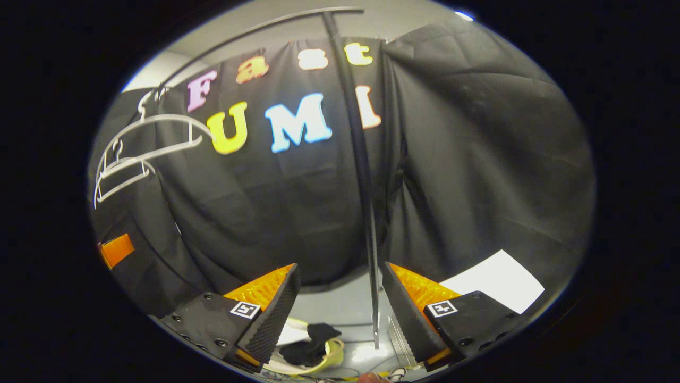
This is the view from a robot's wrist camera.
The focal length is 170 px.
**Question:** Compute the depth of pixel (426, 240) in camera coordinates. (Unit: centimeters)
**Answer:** 86.0 cm

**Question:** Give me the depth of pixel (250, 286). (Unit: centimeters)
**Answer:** 9.3 cm

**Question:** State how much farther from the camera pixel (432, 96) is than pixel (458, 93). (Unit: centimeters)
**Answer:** 12.8 cm

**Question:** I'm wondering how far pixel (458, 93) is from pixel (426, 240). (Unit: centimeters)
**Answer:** 87.5 cm

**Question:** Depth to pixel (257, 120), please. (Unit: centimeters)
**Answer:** 78.5 cm

